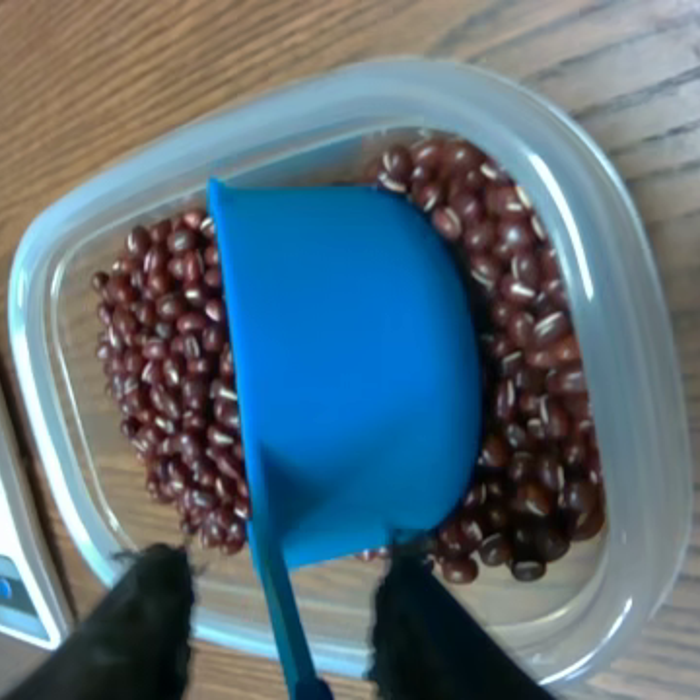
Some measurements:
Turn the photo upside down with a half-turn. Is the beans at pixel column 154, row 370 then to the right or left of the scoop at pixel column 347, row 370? Right
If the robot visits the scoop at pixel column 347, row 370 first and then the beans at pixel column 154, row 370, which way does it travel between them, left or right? Left
